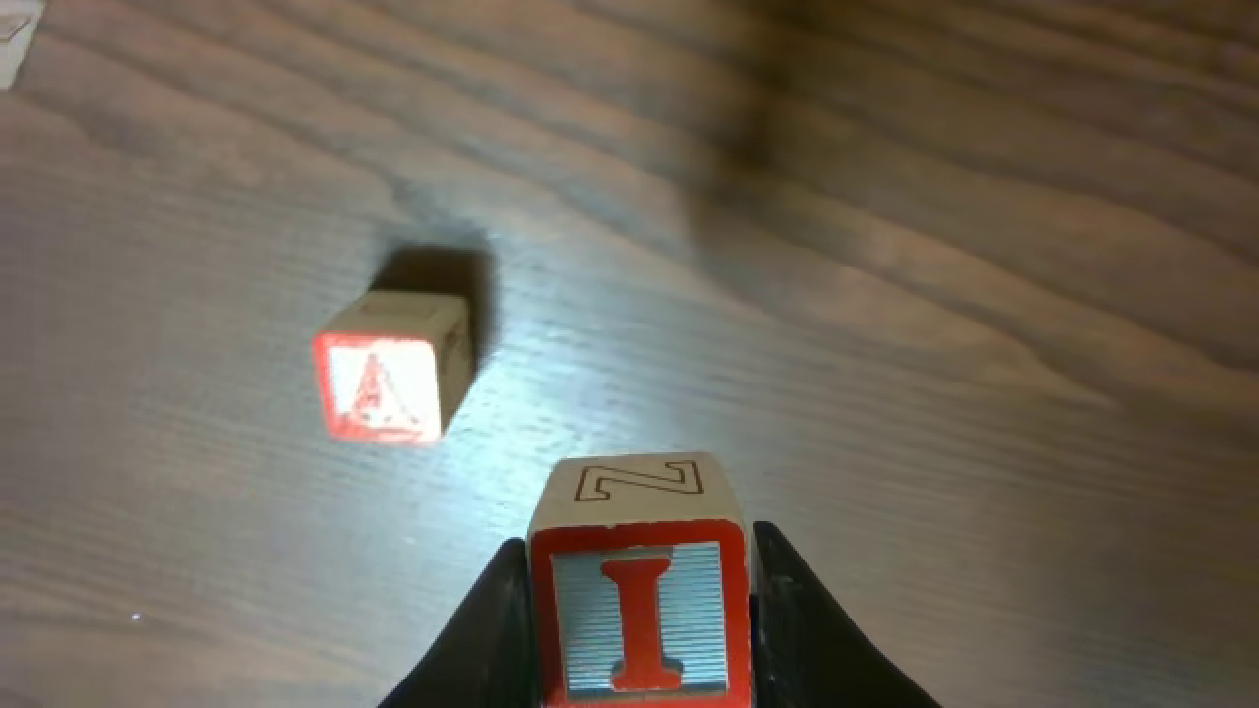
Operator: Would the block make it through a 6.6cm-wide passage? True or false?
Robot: true
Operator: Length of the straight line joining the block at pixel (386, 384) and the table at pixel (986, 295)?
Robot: 15.6cm
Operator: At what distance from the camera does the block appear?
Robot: 15.5cm
